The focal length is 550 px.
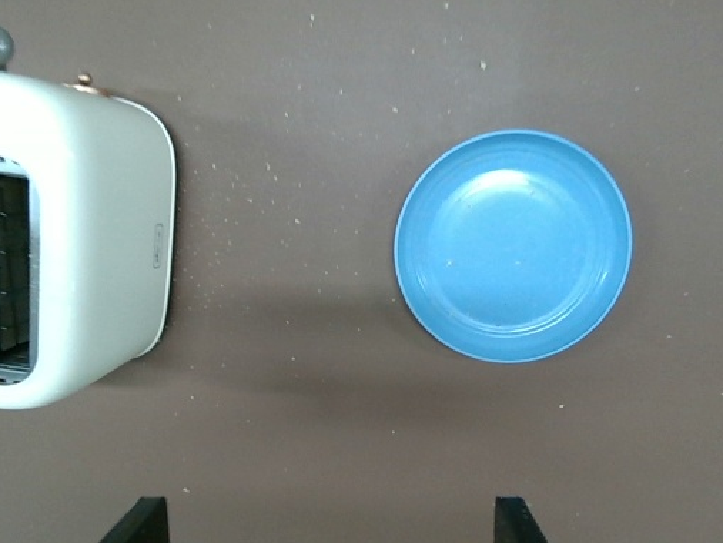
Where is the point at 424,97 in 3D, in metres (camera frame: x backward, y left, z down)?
(-0.478, -0.054, -0.148)

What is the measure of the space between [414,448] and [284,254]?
22.3 cm

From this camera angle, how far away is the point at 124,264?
1.366ft

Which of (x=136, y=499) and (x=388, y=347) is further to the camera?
(x=136, y=499)

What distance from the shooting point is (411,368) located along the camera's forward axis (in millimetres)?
515

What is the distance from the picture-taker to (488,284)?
1.606 feet

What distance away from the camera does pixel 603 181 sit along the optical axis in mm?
456

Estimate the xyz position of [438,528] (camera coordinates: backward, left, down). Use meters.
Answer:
(-0.536, -0.077, 0.256)

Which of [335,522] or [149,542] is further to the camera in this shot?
[335,522]

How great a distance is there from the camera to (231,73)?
0.49m

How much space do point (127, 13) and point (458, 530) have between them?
56.7 cm

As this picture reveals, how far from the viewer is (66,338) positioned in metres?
0.36

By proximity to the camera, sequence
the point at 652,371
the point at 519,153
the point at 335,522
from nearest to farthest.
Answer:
the point at 519,153 < the point at 652,371 < the point at 335,522

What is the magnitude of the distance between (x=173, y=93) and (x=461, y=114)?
0.825 feet

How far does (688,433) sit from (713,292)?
0.445ft

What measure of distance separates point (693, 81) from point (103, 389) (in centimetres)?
60.3

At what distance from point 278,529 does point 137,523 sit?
1.530ft

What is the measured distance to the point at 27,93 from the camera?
0.34 meters

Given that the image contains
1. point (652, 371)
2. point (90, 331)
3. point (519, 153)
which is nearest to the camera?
point (90, 331)

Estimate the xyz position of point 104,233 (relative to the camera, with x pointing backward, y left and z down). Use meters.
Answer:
(-0.383, 0.177, -0.026)

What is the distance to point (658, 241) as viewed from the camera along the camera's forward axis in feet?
1.58

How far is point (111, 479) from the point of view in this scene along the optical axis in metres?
0.55

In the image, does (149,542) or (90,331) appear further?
(90,331)
